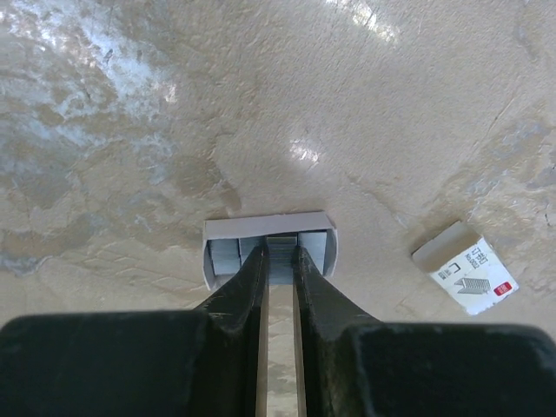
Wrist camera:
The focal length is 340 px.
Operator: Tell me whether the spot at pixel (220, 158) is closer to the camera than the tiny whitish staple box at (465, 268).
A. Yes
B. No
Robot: A. Yes
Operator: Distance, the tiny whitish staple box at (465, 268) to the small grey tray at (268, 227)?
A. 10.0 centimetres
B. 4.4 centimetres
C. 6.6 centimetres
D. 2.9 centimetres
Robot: A. 10.0 centimetres
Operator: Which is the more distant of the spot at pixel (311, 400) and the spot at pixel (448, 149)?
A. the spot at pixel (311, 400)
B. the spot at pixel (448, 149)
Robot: B. the spot at pixel (448, 149)
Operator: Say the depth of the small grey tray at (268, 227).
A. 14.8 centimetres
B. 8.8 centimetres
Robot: A. 14.8 centimetres
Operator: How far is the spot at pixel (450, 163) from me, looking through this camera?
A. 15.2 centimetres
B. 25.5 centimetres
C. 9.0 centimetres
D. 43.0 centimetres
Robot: A. 15.2 centimetres
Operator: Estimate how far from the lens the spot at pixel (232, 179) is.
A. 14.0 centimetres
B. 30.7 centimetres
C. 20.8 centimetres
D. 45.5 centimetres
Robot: A. 14.0 centimetres
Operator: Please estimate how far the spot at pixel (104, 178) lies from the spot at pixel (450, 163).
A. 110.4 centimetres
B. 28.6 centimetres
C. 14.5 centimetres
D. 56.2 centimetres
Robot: C. 14.5 centimetres
